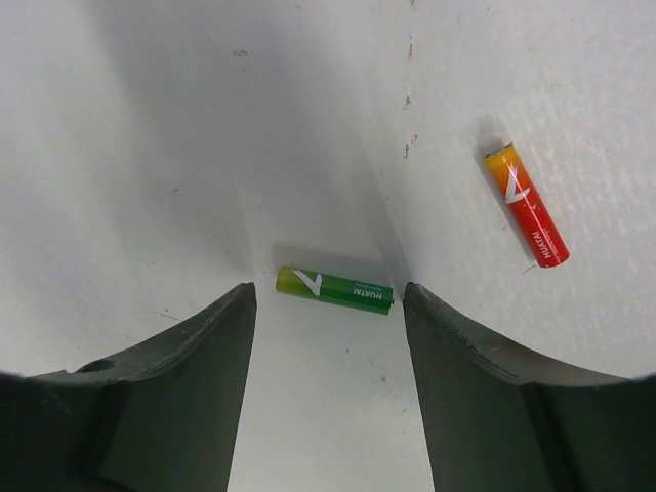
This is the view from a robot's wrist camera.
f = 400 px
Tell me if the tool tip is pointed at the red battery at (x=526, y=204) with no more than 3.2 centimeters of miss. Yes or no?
no
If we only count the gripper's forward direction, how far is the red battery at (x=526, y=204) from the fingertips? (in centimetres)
1
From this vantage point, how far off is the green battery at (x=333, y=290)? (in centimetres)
15
